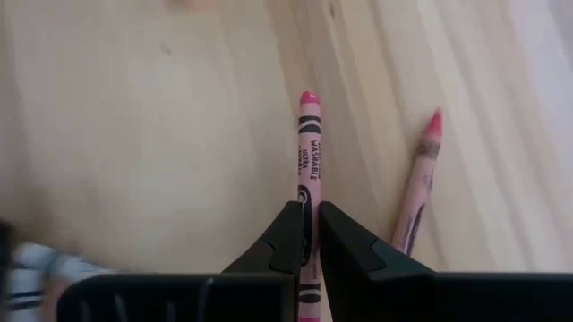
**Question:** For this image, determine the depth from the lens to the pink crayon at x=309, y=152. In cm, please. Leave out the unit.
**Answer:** 10.1

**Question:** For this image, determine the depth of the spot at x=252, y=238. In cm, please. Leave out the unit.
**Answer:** 12.3

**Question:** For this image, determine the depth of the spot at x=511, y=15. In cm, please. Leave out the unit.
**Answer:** 14.3

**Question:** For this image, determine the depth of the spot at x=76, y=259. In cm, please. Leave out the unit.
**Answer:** 11.4

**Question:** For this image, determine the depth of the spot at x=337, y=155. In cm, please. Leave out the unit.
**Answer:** 13.0

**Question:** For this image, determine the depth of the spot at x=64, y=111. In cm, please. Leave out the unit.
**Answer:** 12.3

